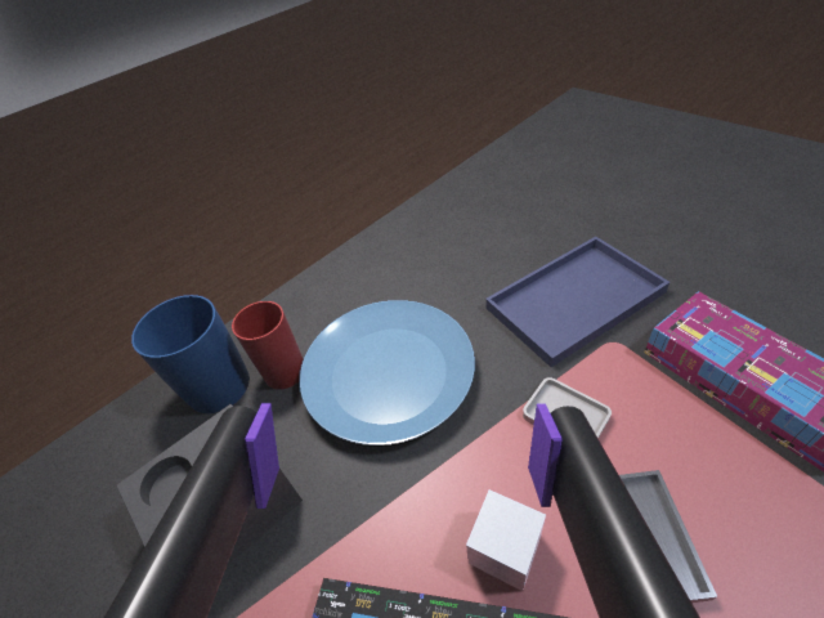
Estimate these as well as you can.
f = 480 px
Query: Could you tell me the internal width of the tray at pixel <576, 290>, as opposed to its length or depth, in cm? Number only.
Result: 10.8
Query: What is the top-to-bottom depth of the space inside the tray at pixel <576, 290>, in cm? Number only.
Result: 1.4
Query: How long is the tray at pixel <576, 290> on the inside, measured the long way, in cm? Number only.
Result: 18.1
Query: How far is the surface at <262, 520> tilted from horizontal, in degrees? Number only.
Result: 90
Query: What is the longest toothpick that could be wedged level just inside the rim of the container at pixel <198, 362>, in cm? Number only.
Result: 8.1
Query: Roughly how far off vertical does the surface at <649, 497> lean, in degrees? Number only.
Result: 90
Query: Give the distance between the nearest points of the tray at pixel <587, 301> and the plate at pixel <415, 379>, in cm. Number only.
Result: 5.4
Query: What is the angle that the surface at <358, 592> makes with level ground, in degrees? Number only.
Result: 10
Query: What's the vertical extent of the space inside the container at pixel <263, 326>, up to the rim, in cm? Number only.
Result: 8.7
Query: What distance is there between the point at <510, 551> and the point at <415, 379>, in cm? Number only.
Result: 21.7
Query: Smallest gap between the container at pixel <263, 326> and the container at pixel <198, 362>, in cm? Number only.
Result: 1.1
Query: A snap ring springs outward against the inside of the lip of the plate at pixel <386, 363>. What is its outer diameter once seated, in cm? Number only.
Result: 19.6
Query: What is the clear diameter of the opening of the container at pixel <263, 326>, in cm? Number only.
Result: 5.2
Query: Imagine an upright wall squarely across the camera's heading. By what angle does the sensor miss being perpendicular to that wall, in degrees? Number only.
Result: 44
